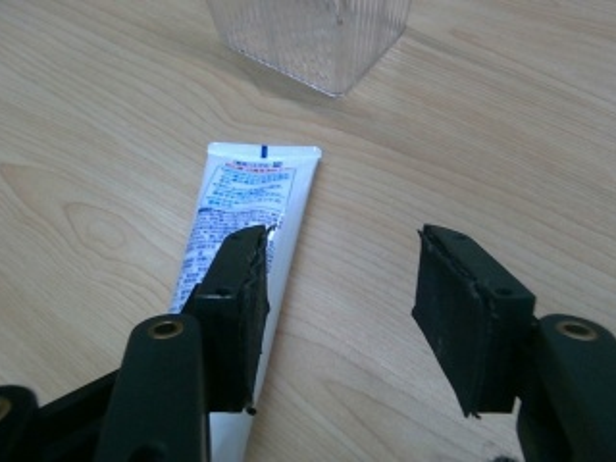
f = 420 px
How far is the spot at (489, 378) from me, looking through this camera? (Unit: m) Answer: 0.075 m
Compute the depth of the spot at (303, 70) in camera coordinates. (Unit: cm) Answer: 24.5 cm
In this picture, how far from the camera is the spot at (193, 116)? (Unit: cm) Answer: 24.9 cm
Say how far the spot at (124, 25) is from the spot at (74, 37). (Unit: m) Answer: 0.036 m
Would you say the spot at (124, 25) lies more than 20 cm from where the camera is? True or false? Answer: true
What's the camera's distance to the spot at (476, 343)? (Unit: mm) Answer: 76 mm
